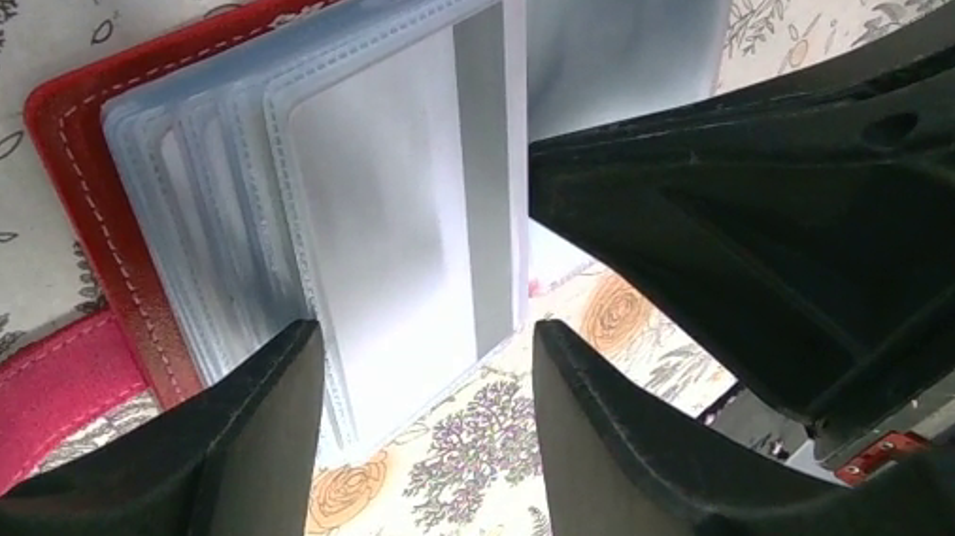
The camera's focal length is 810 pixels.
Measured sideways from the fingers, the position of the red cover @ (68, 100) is 5 centimetres to the left.
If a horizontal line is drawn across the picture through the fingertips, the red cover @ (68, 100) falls above it.
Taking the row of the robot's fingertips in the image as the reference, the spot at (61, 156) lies above it.
